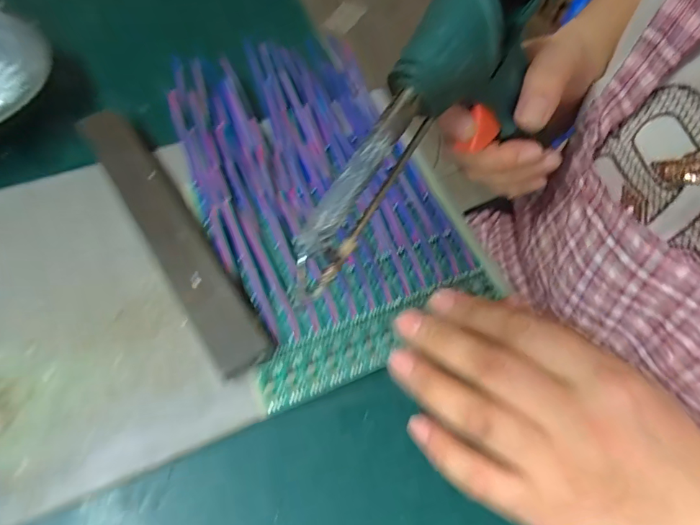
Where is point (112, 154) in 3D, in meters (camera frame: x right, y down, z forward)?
(-0.156, -0.071, 0.283)

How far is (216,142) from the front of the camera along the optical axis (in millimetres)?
288

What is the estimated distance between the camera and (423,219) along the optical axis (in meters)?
0.294

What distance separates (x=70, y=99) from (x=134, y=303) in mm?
202

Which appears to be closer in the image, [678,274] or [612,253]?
[678,274]

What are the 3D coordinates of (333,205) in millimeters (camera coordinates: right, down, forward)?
(-7, -23, 174)

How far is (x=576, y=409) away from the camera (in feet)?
0.570

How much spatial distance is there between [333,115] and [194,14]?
0.332 m

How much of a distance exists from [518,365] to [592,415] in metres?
0.034

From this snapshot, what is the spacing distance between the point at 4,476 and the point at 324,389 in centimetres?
15.8

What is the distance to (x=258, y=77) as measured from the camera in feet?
1.063

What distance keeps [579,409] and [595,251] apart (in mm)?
92

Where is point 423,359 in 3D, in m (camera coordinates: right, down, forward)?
(0.034, 0.045, 0.198)

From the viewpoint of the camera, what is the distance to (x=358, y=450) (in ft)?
0.773

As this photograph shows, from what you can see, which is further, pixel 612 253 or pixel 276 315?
pixel 276 315

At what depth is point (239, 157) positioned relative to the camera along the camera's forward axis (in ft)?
0.942

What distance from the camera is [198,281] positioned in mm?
240

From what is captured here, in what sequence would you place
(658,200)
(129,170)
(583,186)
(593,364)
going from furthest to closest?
(129,170), (583,186), (658,200), (593,364)

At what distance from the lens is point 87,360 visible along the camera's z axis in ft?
0.772

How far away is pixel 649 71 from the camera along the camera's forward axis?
22.0cm

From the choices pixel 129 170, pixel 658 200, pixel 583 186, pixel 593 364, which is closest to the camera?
pixel 593 364

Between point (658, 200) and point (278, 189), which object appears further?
point (278, 189)

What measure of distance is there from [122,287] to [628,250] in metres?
0.270
